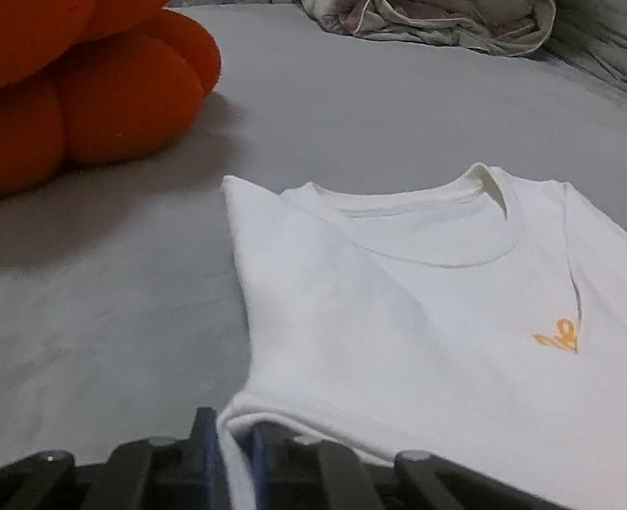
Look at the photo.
[request] Could you estimate how far the spot at x=438, y=436 is from the camera? Roughly is fine.
[reply] 0.15 m
[request] I want to know how far the spot at x=496, y=243 is from the camera. Roughly is fine.
[reply] 0.29 m
[request] What distance separates the spot at x=205, y=117 from the camera? Roughly is fine.
[reply] 0.44 m
[request] How much more distant than the spot at x=382, y=108 is the spot at x=298, y=5? Roughly is fine.
[reply] 0.80 m
[request] What's the depth of the spot at x=625, y=458 in this frame? Roughly is fine.
[reply] 0.17 m
[request] Find the real distance, not the image one, between the spot at x=205, y=117 and the spot at x=625, y=458. Roughly is fine.
[reply] 0.42 m
[request] From the camera, how far is the spot at x=310, y=292? Roughly is fine.
[reply] 0.20 m
